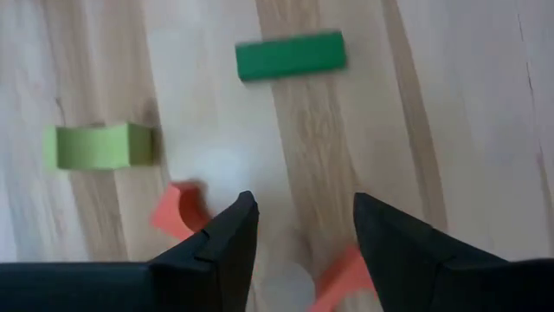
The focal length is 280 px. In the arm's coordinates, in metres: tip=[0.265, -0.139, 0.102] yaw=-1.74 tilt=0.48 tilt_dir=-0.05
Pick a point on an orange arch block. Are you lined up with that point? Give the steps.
Orange arch block: at (180, 208)
Going straight down, the gripper lands at: (302, 201)
Offset right in the picture ≈ -0.080 m
Offset up in the picture ≈ -0.003 m
Picture right, in the arm's axes = (cos(yaw), sin(yaw)) = (cos(-1.74), sin(-1.74)) = (-0.168, -0.986)
Picture up, in the arm's axes = (-sin(yaw), cos(yaw)) = (0.986, -0.168)
Move = offset right × picture right + offset up × picture up = -0.080 × (-0.168, -0.986) + (-0.003) × (0.986, -0.168) = (0.010, 0.079) m
New position = tip + move = (0.265, -0.139) + (0.010, 0.079) = (0.275, -0.060) m
Distance to move = √(0.010² + 0.079²) = 0.080 m
Lined up (within 0.02 m)? 0.080 ≥ 0.02, so no
